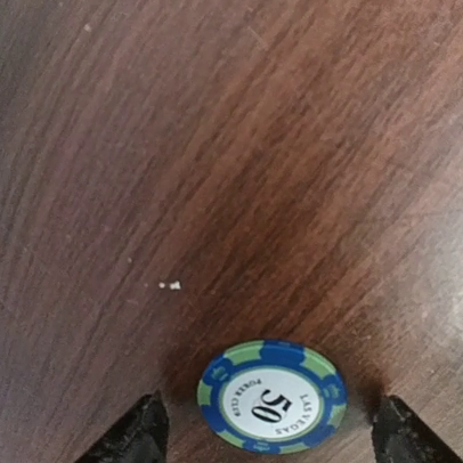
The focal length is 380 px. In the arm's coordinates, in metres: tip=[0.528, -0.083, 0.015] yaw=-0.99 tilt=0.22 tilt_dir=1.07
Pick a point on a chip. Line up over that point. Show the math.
Chip: pixel (271, 396)
Where the gripper would land: (270, 416)
Gap right in the image: about 0.000 m
Gap up in the image: about 0.008 m
Image right, in the arm's axes = (cos(yaw), sin(yaw)) = (cos(-0.99), sin(-0.99)) = (0.549, -0.836)
Image up, in the arm's axes = (-sin(yaw), cos(yaw)) = (0.836, 0.549)
Move = gap right * image right + gap up * image up = 0.000 * (0.549, -0.836) + 0.008 * (0.836, 0.549) = (0.007, 0.004) m
Target = tip + move = (0.528, -0.083) + (0.007, 0.004) = (0.535, -0.079) m
Distance to move = sqrt(0.007^2 + 0.004^2) = 0.008 m
Lined up to begin with (within 0.02 m)? 0.008 < 0.02, so yes
